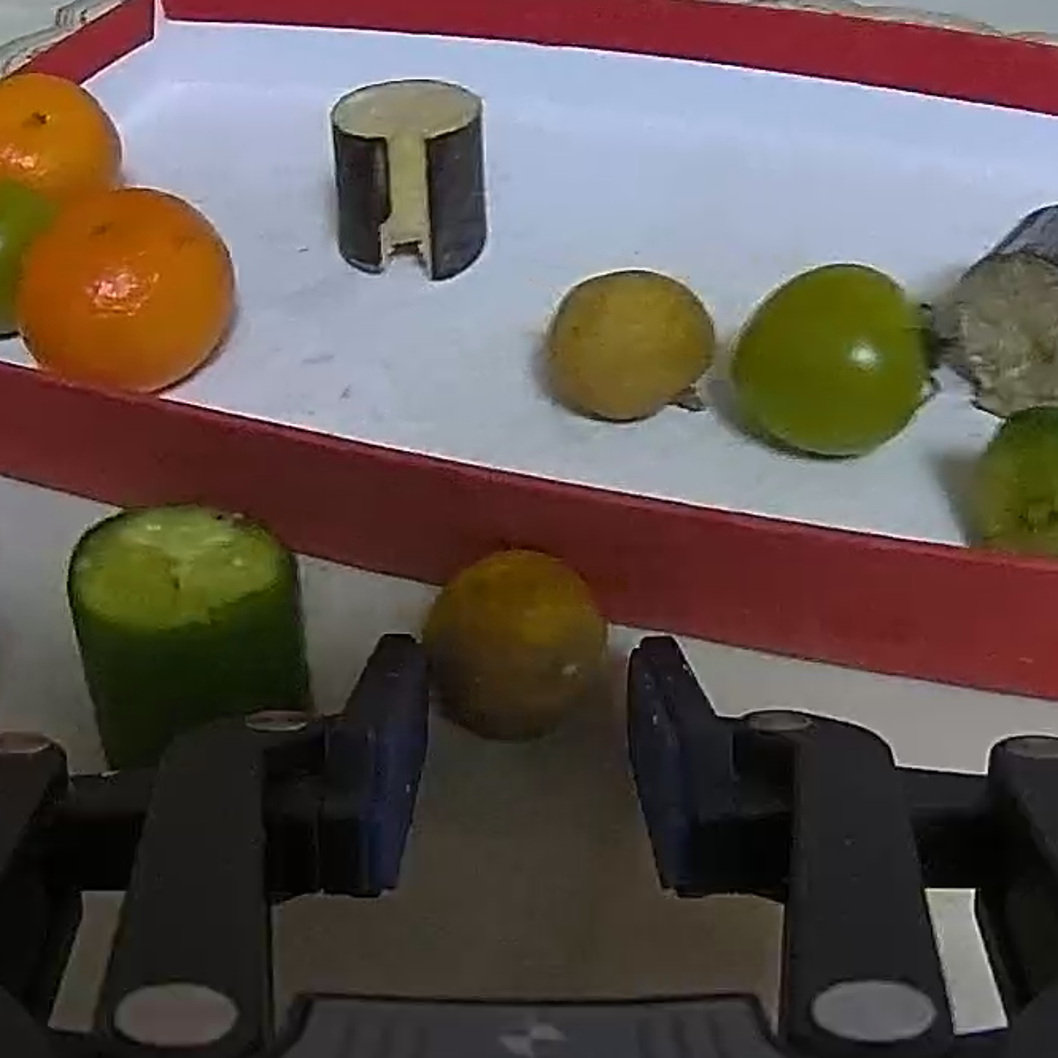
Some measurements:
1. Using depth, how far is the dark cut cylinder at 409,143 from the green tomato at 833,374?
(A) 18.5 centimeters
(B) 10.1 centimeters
(B)
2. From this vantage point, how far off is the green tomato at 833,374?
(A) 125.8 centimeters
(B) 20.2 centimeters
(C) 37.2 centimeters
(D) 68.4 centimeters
(B)
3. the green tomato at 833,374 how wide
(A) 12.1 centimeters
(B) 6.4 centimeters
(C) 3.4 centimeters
(C)
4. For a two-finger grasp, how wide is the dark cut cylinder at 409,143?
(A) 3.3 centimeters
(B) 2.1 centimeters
(A)
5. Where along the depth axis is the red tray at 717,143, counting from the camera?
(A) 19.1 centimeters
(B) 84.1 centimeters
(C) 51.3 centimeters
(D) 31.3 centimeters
(D)
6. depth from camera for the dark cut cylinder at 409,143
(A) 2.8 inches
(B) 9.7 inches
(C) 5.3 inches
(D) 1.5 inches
(B)
